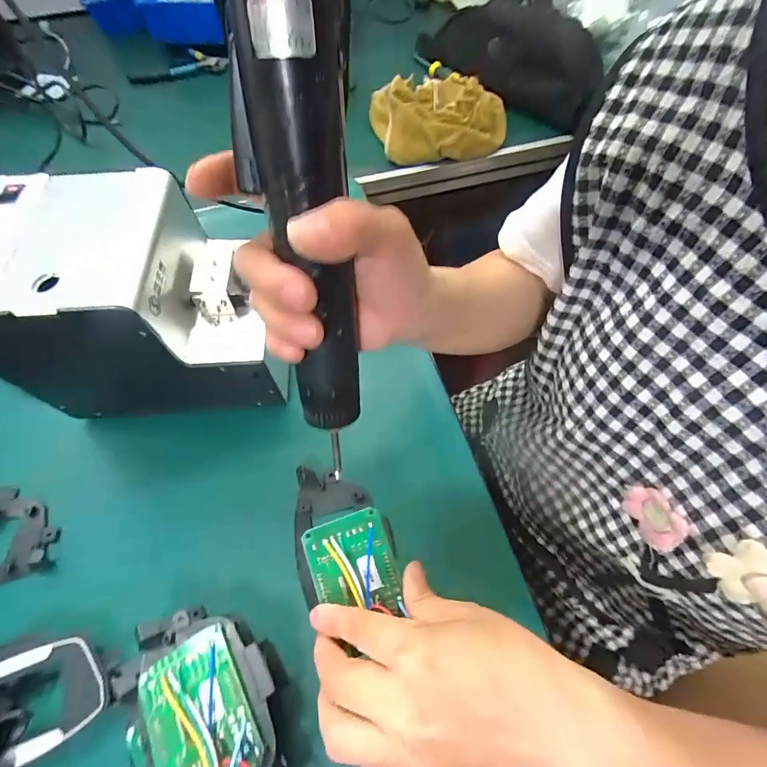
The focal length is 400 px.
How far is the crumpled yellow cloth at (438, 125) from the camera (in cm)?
50.6
